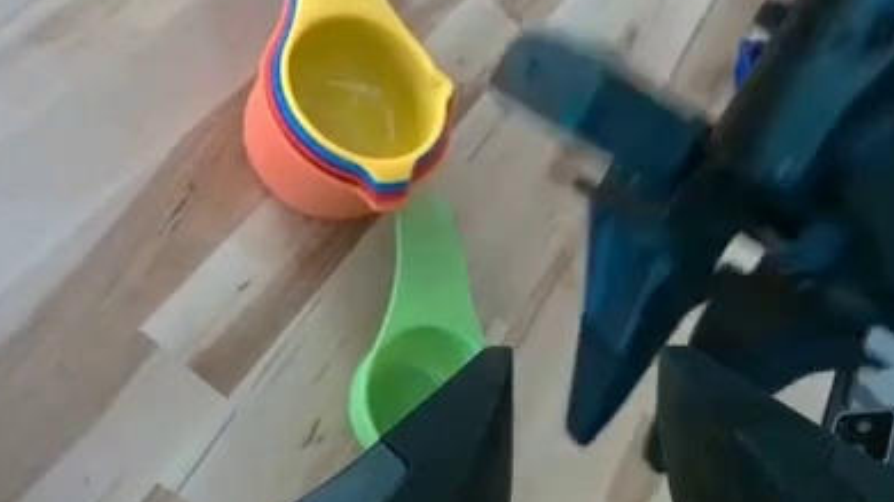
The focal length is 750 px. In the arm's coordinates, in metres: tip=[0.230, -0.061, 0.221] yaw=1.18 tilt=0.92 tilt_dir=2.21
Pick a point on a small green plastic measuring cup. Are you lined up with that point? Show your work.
Small green plastic measuring cup: pixel (427, 340)
Where the gripper would land if lowered straight down: (220, 499)
Gap right in the picture ≈ 0.074 m
Gap up in the picture ≈ 0.070 m
Picture right, in the arm's axes = (cos(yaw), sin(yaw)) = (cos(1.18), sin(1.18)) = (0.381, 0.925)
Picture up, in the arm's axes = (-sin(yaw), cos(yaw)) = (-0.925, 0.381)
Move = gap right × picture right + gap up × picture up = 0.074 × (0.381, 0.925) + 0.070 × (-0.925, 0.381) = (-0.037, 0.095) m
Target = tip + move = (0.230, -0.061) + (-0.037, 0.095) = (0.193, 0.034) m
Distance to move = √((-0.037)² + 0.095²) = 0.102 m
Lined up (within 0.02 m)? 0.102 ≥ 0.02, so no
